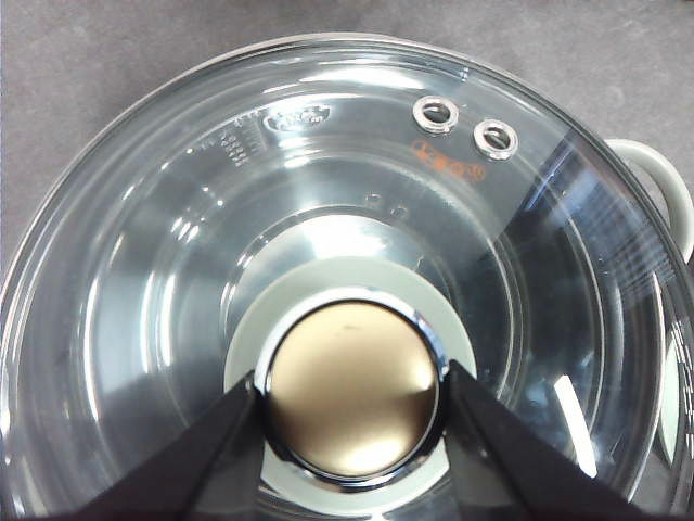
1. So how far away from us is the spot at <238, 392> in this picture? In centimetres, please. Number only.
10.5
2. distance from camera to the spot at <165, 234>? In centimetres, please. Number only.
20.0
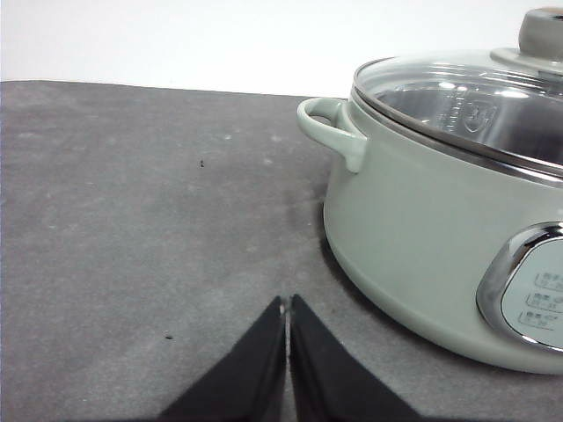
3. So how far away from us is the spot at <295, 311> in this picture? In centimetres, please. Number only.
11.5
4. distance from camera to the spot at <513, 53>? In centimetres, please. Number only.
24.7
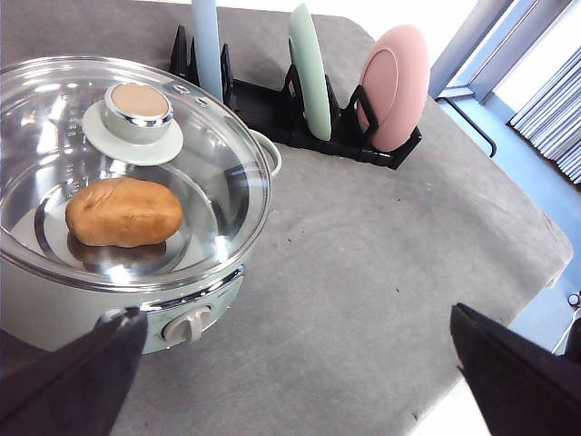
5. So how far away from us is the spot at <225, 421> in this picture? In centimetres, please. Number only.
37.6
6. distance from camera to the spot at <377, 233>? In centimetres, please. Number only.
62.7
